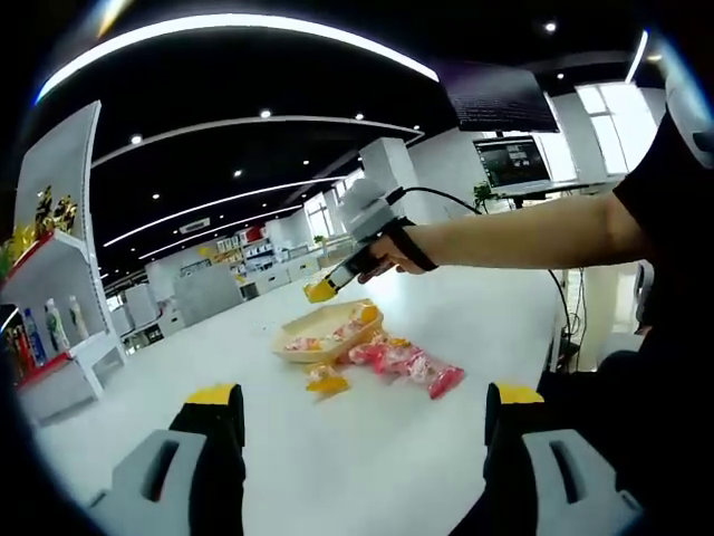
<question>Which is more close to camera, the spot at pixel 433,212 or the spot at pixel 491,353?</question>
<answer>the spot at pixel 491,353</answer>
<question>Camera-to-spot at pixel 379,261 range? Roughly is fine.</question>
<answer>about 0.3 m</answer>
<question>Can you measure the spot at pixel 491,353 to the spot at pixel 438,134? Roughly is fine.</question>
<answer>about 5.4 m</answer>
